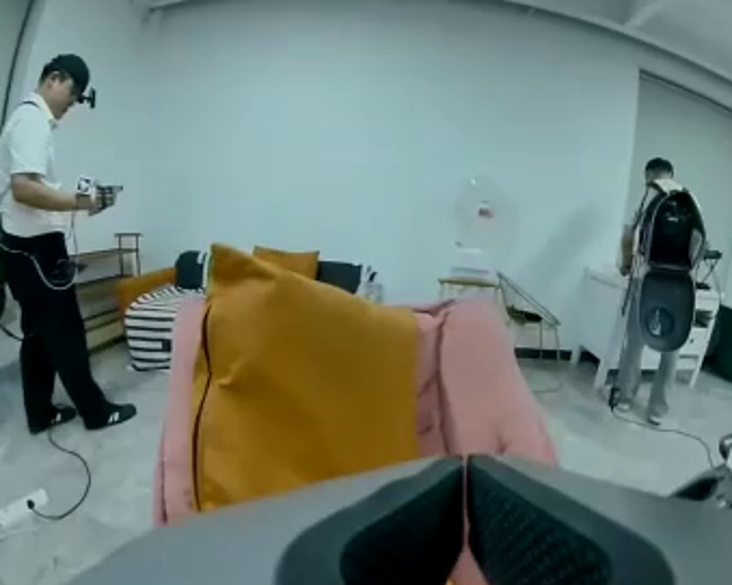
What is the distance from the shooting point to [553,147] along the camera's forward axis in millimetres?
1880

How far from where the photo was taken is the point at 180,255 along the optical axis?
2511 millimetres

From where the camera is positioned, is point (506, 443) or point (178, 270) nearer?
point (506, 443)

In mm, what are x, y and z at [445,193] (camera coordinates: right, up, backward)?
(519, 680, -2096)

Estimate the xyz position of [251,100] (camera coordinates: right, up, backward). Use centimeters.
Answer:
(-87.7, 135.5, -219.0)

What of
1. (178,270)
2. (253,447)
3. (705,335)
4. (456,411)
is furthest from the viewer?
(178,270)

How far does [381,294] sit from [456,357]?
1.67 m

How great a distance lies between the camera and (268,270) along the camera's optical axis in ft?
1.29

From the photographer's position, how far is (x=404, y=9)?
6.130 feet

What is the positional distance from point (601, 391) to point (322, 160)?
2.48m

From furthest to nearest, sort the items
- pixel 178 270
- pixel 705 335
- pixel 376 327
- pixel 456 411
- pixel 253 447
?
pixel 178 270 → pixel 705 335 → pixel 456 411 → pixel 376 327 → pixel 253 447

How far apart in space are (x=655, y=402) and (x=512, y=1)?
2.84 meters

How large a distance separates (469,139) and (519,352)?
1632 mm

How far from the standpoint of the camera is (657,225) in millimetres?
1229

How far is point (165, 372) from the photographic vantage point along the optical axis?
6.769ft

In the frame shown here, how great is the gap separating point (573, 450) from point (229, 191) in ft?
8.93

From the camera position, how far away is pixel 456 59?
188.2cm

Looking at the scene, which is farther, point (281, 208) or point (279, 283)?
point (281, 208)

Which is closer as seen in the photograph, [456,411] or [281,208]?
[456,411]

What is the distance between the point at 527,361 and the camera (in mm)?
2238

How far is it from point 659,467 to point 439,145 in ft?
7.54

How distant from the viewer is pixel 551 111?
1827mm

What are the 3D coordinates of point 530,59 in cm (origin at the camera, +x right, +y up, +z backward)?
(104.3, 166.6, -177.4)
